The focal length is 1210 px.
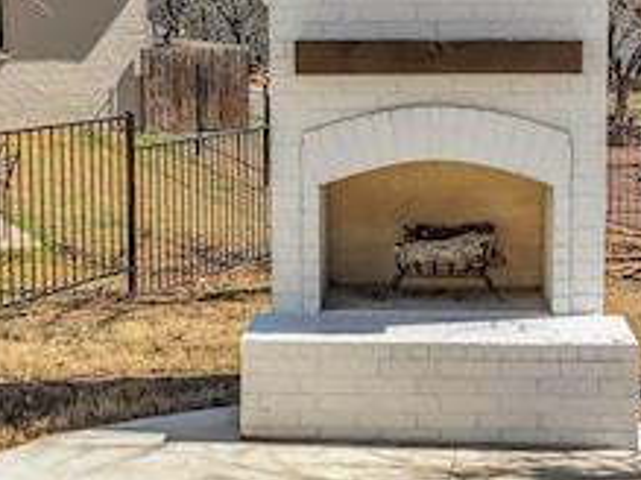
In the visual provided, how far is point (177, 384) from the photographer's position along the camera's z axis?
7.21m

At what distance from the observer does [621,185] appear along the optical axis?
19.6 m

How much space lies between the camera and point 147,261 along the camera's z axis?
11364mm

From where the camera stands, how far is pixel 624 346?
5.82 meters

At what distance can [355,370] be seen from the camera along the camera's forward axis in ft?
19.7

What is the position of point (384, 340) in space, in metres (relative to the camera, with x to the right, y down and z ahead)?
(0.32, 0.49, 6.00)

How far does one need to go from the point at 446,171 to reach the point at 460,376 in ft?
4.80

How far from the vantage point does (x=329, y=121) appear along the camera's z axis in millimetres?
6261

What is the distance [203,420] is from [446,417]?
133 centimetres

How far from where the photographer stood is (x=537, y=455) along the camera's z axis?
5.86 meters

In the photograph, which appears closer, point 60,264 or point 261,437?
point 261,437

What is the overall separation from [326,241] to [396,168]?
586 mm

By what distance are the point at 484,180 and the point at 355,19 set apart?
1.38m

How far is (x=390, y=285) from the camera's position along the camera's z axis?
7.06 m

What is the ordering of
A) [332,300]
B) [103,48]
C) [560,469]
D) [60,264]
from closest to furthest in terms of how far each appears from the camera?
1. [560,469]
2. [332,300]
3. [60,264]
4. [103,48]

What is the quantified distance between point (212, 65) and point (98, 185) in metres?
7.18

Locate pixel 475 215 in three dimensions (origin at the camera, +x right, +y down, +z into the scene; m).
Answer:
(0.91, -0.15, 7.05)

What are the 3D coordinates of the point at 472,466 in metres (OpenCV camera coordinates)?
(0.71, 1.05, 5.69)

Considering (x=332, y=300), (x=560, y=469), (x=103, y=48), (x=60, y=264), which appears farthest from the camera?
(x=103, y=48)

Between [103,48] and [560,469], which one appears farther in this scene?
[103,48]

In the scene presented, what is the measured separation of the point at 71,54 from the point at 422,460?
48.5 ft

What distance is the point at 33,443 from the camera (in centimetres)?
614

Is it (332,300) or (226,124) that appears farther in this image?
(226,124)
